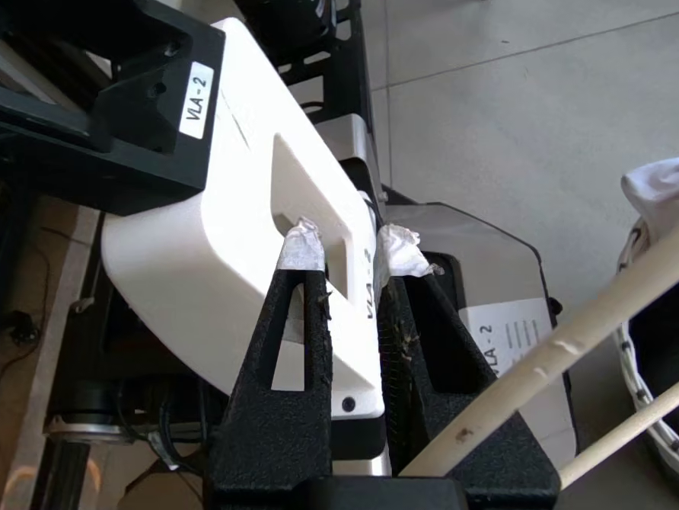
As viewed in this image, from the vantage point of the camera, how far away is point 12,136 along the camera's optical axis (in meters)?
0.164

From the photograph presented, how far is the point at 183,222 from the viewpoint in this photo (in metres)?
0.200

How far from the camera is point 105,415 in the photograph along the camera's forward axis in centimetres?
58.3

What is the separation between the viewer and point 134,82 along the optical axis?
0.718 feet

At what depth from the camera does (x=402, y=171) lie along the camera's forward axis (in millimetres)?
1061

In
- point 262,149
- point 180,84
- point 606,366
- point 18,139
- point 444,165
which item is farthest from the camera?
point 444,165

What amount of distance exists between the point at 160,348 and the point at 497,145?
80.5 cm

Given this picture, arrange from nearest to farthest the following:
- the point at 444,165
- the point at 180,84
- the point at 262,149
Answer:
1. the point at 180,84
2. the point at 262,149
3. the point at 444,165

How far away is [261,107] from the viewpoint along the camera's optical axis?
263mm

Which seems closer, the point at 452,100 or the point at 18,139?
the point at 18,139

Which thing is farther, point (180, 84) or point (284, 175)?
point (284, 175)

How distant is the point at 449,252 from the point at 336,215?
33.1 centimetres

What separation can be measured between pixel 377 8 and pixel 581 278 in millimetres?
881

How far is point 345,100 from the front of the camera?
20.34 inches

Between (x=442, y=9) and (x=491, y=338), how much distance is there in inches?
36.64

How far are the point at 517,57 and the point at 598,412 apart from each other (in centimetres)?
73.3

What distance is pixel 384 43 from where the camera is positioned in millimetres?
1240

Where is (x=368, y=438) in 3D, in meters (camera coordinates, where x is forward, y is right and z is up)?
(0.374, 0.022, -0.139)

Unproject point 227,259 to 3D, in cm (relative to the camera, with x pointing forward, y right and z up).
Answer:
(20.9, -4.8, -0.2)

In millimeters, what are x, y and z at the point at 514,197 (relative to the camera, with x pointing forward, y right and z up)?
(946, 327, 107)

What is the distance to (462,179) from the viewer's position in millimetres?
1001

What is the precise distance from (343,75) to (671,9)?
83.7 centimetres

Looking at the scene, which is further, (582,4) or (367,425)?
(582,4)
